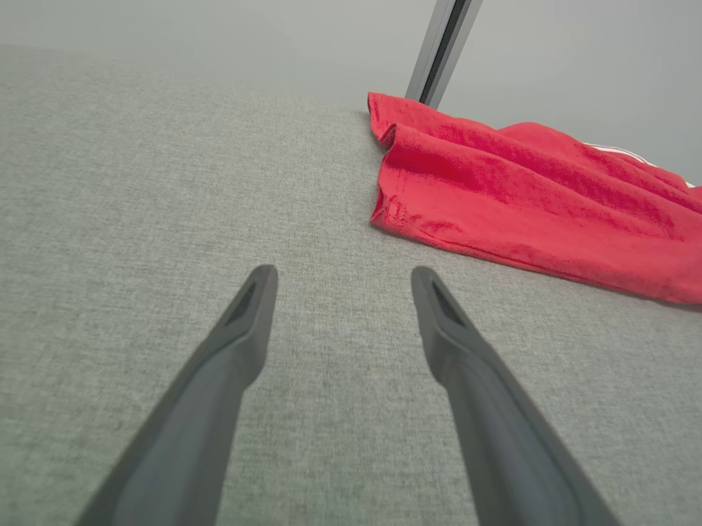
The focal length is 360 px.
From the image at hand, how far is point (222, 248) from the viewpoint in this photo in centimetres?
16.9

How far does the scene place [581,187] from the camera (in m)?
0.250

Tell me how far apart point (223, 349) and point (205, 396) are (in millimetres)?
11

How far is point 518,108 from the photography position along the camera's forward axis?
0.677 meters

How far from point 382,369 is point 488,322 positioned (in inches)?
2.43

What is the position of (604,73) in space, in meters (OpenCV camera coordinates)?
(0.465, -0.348, 0.624)

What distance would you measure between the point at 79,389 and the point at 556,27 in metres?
0.775

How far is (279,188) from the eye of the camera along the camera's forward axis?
0.212m

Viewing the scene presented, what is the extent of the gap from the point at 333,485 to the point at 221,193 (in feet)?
0.494

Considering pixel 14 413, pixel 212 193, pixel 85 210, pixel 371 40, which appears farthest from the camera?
pixel 371 40

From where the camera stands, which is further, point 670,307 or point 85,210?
point 670,307

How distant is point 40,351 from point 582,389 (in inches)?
8.44

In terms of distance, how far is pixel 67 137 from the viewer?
0.206m

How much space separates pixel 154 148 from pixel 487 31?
23.87 inches

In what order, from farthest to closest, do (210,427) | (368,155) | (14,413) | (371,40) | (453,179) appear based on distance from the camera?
(371,40)
(368,155)
(453,179)
(14,413)
(210,427)

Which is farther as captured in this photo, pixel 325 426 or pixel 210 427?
pixel 325 426

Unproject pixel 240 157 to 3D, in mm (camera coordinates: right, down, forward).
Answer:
(-70, -68, 228)

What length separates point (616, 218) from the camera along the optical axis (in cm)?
23.7

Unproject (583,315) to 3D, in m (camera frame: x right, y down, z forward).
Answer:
(0.126, 0.028, 0.191)

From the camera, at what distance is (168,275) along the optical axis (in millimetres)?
152

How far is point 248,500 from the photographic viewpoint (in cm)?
10.8

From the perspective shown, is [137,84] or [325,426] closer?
[325,426]

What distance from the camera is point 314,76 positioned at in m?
0.610
